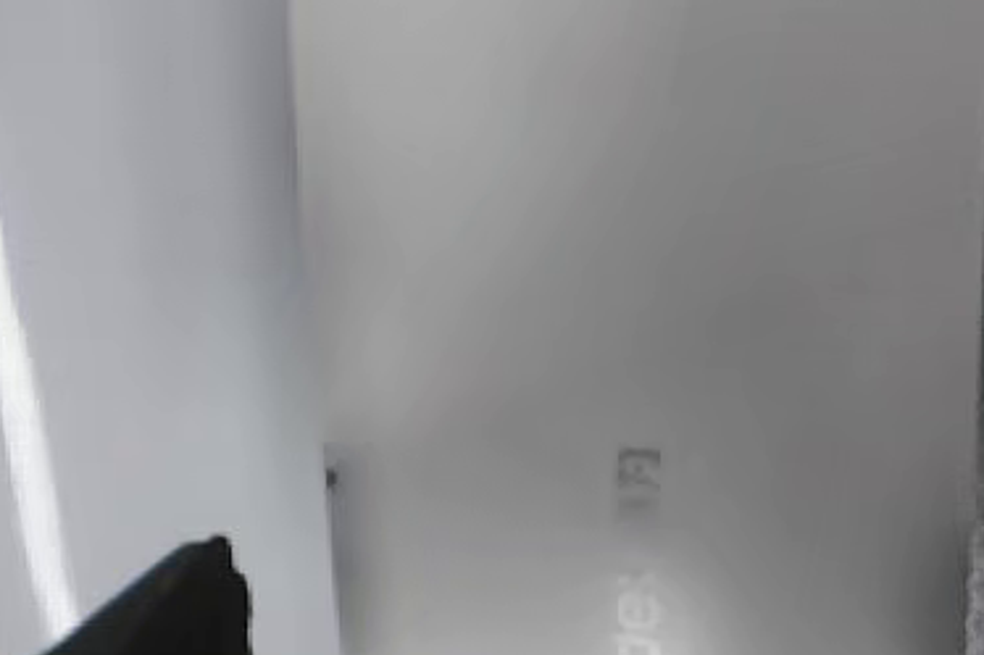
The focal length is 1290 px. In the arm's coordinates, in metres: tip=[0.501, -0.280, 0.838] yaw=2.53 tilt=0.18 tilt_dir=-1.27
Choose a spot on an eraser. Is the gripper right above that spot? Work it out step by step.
Eraser: pixel (645, 374)
Spot straight below the gripper: (615, 607)
Offset right in the image ~ 0.003 m
Offset up in the image ~ 0.023 m
Image right, in the arm's axes = (cos(yaw), sin(yaw)) = (cos(2.53), sin(2.53)) = (-0.819, 0.574)
Image up, in the arm's axes = (-sin(yaw), cos(yaw)) = (-0.574, -0.819)
Move = offset right * image right + offset up * image up = 0.003 * (-0.819, 0.574) + 0.023 * (-0.574, -0.819) = (-0.016, -0.017) m
Goal = tip + move = (0.501, -0.280) + (-0.016, -0.017) = (0.485, -0.297) m
Distance to move = sqrt((-0.016)**2 + (-0.017)**2) = 0.023 m
Lined up (within 0.02 m)? 0.023 >= 0.02, so no
